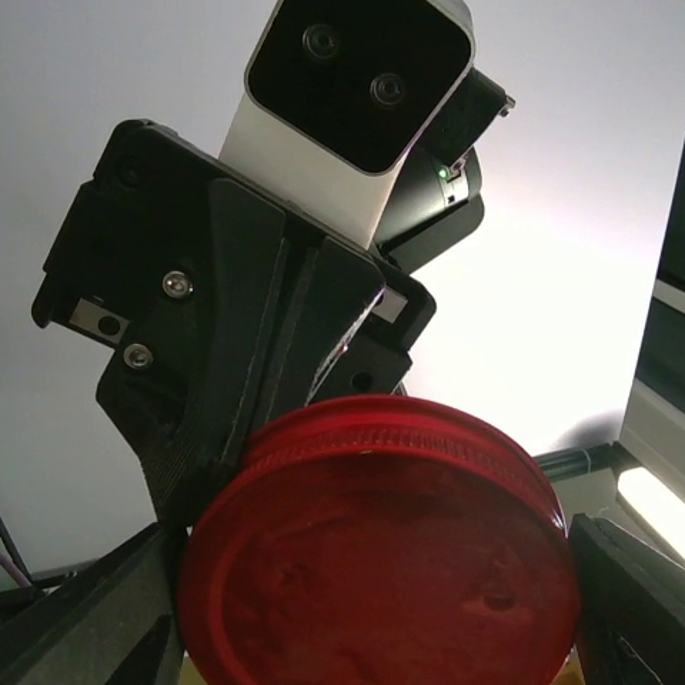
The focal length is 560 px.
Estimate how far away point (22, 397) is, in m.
0.632
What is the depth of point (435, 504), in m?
0.078
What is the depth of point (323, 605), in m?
0.082
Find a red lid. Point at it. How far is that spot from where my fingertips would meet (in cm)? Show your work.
Where the fingertips would meet: at (378, 551), depth ≈ 9.5 cm
Red lid: at (384, 541), depth ≈ 7.9 cm
Ahead = object depth - fingertip depth = 7.9 - 9.5 = -1.6 cm
Right of the fingertips ≈ 0.1 cm
Down from the fingertips ≈ -0.7 cm
Total distance = √(ahead² + right² + down²) = √((-1.6)² + 0.1² + (-0.7)²) = 1.7 cm
